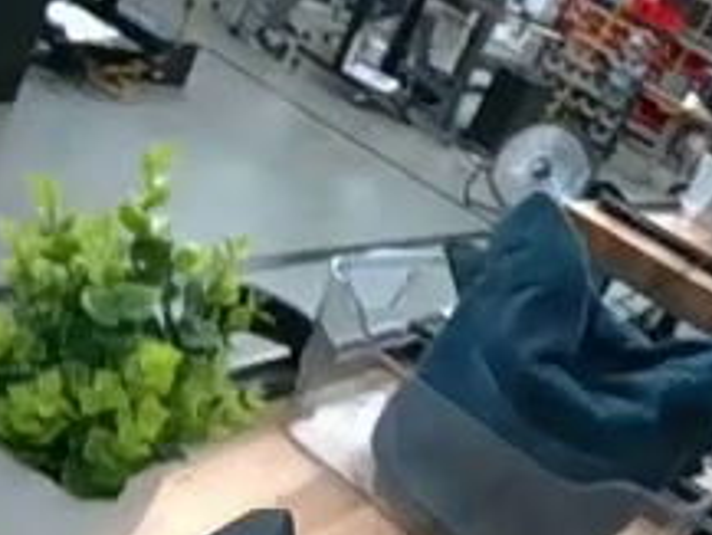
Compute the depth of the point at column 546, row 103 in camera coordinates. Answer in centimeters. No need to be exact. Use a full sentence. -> Seen from the camera, the point at column 546, row 103 lies at a depth of 501 centimeters.
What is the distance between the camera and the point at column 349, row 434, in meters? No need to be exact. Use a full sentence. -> The camera sees the point at column 349, row 434 at a depth of 0.69 meters.
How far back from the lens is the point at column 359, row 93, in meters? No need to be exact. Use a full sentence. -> The point at column 359, row 93 lies at roughly 5.42 meters from the camera.
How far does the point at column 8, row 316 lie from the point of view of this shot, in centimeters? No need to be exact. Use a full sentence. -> The point at column 8, row 316 is at a depth of 39 centimeters.
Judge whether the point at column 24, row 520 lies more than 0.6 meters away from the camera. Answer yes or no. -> No
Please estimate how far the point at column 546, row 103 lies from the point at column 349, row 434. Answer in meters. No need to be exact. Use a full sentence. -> The segment joining the point at column 546, row 103 and the point at column 349, row 434 has a length of 4.50 meters.
